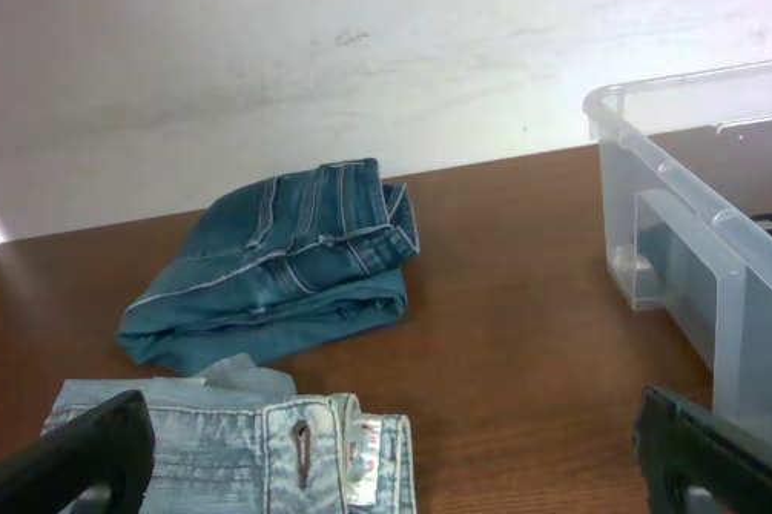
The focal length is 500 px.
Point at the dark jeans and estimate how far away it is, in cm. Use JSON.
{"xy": [281, 261], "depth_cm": 37.1}
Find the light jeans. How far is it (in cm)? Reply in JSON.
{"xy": [214, 438], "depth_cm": 25.3}
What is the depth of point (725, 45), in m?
0.564
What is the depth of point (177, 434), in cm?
25.7
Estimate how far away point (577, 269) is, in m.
0.405
